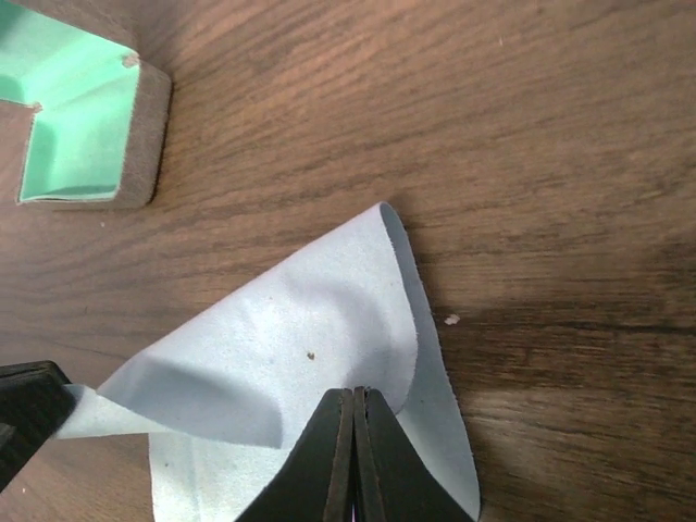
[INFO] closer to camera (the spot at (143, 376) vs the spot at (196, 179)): The spot at (143, 376)
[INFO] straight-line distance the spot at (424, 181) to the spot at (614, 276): 49 mm
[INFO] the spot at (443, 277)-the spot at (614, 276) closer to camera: The spot at (614, 276)
